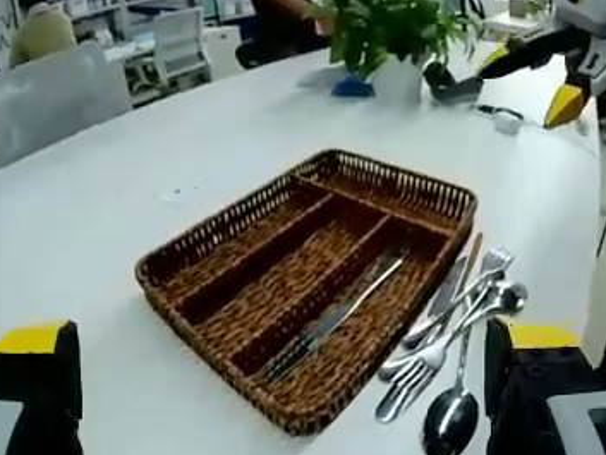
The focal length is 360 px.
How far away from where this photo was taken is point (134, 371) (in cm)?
31.5

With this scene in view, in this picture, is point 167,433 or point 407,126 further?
point 407,126

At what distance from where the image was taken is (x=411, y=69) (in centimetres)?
79.3

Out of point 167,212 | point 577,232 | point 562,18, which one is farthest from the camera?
point 167,212

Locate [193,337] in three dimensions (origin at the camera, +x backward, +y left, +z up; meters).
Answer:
(-0.307, 0.096, -0.101)

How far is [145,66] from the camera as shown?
2.58 metres

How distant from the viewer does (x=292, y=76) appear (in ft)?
3.79

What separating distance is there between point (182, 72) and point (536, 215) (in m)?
2.83

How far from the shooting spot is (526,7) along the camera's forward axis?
289.0 centimetres

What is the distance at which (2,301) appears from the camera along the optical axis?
1.230 feet

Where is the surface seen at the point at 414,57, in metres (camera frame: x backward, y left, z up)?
(-0.744, -0.266, 0.380)

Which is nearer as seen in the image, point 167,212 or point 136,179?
point 167,212

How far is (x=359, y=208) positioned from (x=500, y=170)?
0.998 ft

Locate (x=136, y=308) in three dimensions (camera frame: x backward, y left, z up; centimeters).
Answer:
(-38.4, 18.9, -9.9)

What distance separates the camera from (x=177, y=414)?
281mm

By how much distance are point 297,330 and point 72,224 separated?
43.0 centimetres

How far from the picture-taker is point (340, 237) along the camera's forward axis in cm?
45.7

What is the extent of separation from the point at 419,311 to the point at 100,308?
1.176 ft

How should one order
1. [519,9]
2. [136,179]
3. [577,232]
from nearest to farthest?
[577,232] → [136,179] → [519,9]

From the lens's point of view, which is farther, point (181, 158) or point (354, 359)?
point (181, 158)

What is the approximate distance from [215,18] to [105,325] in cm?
422.0

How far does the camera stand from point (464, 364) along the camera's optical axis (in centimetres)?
30.2

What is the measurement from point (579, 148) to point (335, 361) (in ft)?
2.25
